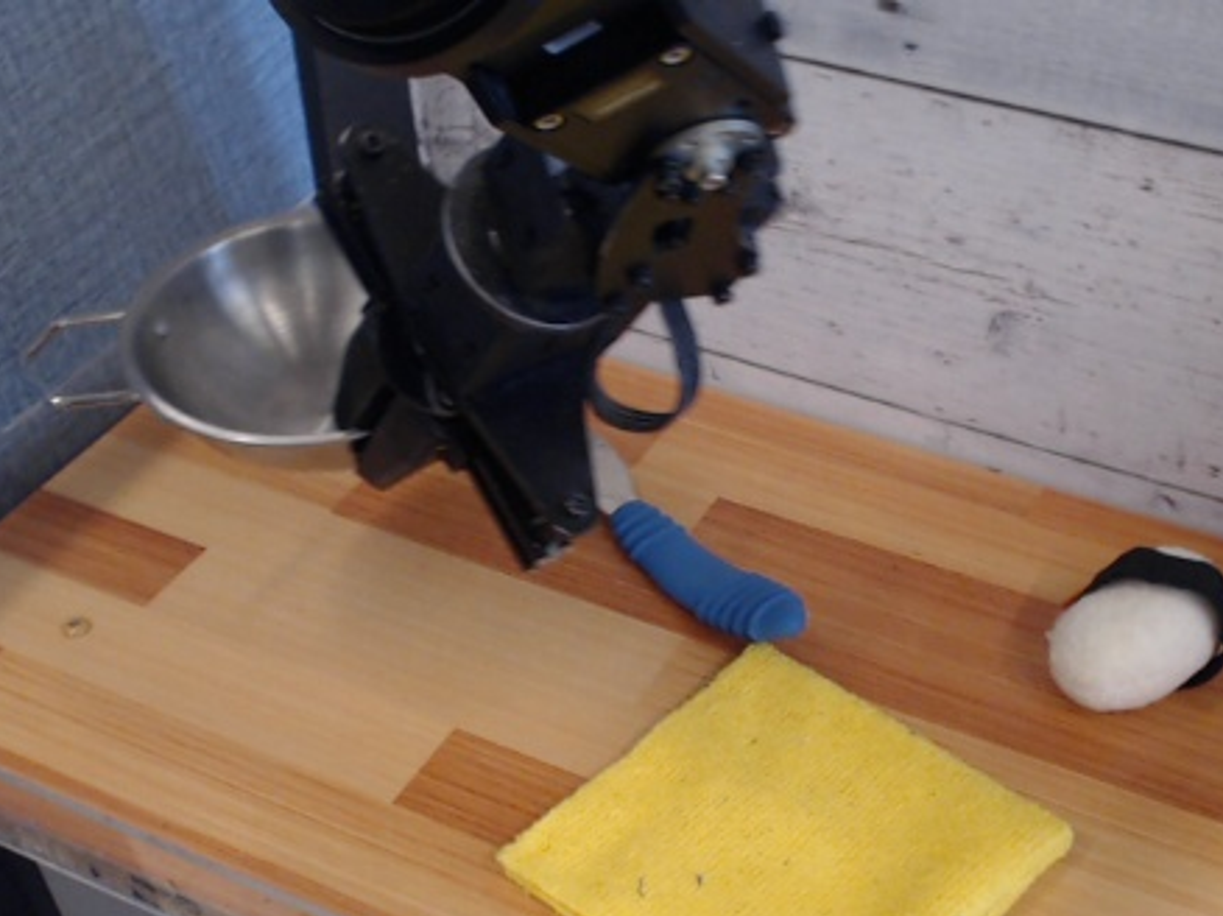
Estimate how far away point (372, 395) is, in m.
0.411
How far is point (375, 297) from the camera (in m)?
0.385
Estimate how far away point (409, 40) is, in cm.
20.9
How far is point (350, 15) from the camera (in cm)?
20.5
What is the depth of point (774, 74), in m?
0.271
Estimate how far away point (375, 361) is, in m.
0.390
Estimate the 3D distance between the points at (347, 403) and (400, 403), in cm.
2.1
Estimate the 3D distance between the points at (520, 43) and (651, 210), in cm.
5.3
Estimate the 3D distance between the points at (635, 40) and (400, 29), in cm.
4.9
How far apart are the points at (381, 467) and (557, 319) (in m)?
0.097
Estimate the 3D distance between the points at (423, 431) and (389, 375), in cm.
2.5
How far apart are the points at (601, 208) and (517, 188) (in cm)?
2.3
